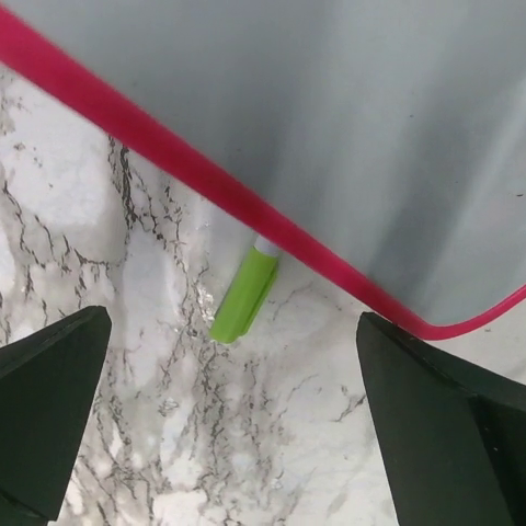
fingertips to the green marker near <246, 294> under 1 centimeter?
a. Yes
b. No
b
